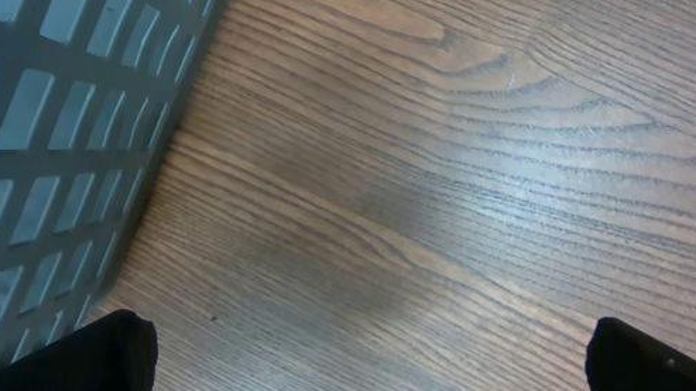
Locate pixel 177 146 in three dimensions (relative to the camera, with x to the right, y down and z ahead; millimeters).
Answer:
(-105, -31, 287)

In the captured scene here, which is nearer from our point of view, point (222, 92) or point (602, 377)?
point (602, 377)

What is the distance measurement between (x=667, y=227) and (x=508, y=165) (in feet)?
0.32

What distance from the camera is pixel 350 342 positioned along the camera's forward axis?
282 mm

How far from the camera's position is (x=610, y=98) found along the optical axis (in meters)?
0.26

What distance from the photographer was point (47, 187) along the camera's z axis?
16.9cm

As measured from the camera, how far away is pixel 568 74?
25.9cm

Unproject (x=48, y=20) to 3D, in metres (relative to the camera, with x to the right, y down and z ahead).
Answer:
(-0.087, -0.051, 0.135)

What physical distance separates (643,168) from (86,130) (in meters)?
0.28

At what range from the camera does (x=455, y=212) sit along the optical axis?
271 millimetres

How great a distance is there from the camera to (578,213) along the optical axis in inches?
10.35

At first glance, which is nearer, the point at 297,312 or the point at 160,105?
the point at 160,105

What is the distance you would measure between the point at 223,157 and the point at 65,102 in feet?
0.42

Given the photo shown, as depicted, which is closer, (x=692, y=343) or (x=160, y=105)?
(x=160, y=105)

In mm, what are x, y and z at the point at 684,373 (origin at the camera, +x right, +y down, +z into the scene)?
(51, 27, 68)

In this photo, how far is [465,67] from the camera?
0.27 metres

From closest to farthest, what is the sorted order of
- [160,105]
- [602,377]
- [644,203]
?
[602,377] → [160,105] → [644,203]

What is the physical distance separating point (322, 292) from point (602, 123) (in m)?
0.19

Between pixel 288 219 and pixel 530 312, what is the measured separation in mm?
154

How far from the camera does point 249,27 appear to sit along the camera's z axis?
27.8 cm

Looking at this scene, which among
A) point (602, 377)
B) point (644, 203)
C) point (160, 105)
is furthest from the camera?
point (644, 203)

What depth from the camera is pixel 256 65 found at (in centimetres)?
27.9
